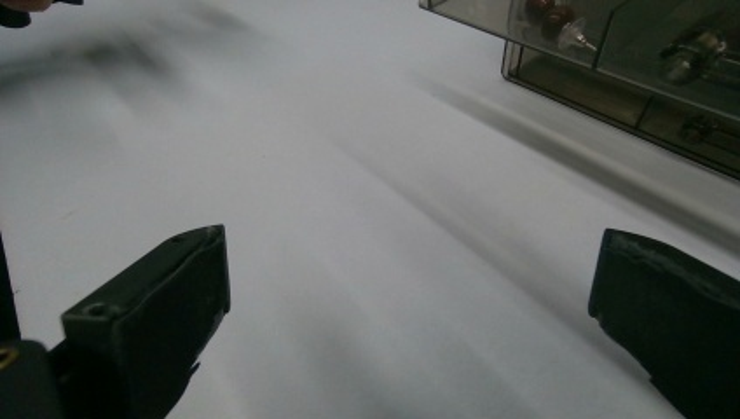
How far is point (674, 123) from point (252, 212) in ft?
0.676

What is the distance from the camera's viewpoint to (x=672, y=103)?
17.1cm

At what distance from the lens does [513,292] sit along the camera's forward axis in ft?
0.485

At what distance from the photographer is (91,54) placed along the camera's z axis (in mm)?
337

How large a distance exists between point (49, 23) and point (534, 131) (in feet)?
1.619

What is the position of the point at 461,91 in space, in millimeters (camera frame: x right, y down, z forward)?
(57, -72, 233)

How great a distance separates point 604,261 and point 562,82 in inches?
6.59

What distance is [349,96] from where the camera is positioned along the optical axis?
244mm

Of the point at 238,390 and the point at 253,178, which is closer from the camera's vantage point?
the point at 238,390

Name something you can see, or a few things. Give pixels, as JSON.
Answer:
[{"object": "clear box", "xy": [611, 53]}]

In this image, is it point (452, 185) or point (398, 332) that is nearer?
point (398, 332)

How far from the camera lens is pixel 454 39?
10.78 inches

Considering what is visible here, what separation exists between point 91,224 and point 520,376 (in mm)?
218

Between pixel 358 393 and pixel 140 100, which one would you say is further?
pixel 140 100

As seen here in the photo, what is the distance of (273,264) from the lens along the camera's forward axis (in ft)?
0.559

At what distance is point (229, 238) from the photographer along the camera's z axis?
0.182 meters

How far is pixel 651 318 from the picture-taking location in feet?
0.215

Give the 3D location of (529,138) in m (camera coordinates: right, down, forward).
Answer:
(0.085, -0.037, 0.200)
